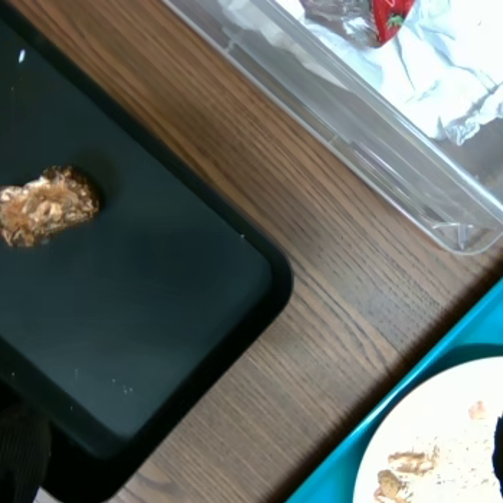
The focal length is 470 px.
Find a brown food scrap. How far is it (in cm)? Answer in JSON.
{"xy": [30, 211], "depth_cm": 27.2}
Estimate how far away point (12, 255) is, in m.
0.293
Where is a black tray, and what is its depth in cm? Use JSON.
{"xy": [94, 325], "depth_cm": 29.6}
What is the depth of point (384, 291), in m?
0.304
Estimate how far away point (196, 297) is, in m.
0.298
